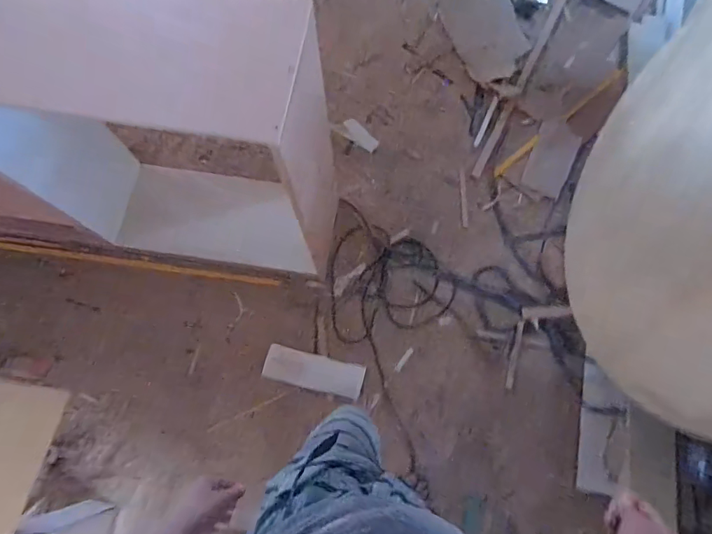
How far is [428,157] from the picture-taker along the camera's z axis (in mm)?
1650

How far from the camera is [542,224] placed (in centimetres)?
153.2

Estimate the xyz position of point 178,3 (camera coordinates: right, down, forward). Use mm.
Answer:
(-505, -754, 1350)

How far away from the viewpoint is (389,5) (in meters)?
1.825

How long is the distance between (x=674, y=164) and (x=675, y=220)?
0.160 m

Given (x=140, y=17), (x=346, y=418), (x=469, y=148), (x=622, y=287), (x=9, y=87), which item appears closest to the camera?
(x=346, y=418)

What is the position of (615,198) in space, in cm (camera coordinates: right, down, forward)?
(83.9, -22.0, 141.4)

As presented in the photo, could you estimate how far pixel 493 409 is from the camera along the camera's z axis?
54.87 inches

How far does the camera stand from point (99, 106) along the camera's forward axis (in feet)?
4.327

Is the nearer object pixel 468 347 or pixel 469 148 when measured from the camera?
pixel 468 347

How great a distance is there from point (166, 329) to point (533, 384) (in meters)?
1.178

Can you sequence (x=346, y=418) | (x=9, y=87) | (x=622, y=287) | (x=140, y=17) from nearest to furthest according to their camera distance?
(x=346, y=418), (x=9, y=87), (x=140, y=17), (x=622, y=287)

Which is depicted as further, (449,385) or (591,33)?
(591,33)

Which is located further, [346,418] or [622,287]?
[622,287]

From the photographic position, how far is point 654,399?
1.320 metres

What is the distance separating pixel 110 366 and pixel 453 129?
4.639 feet

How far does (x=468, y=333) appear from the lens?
144.9 cm

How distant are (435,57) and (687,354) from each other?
1355 millimetres

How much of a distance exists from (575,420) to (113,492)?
1385mm

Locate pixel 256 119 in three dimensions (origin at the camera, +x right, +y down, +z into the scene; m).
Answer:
(-0.351, -0.526, 1.652)

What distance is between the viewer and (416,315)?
58.20 inches

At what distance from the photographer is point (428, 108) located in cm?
171.4

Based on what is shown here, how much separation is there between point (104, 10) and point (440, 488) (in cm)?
160.4
